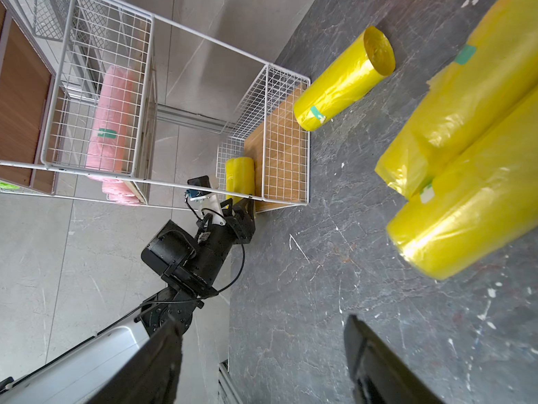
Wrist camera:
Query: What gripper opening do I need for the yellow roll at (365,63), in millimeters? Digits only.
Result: 51
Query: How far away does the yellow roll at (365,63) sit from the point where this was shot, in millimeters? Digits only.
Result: 230
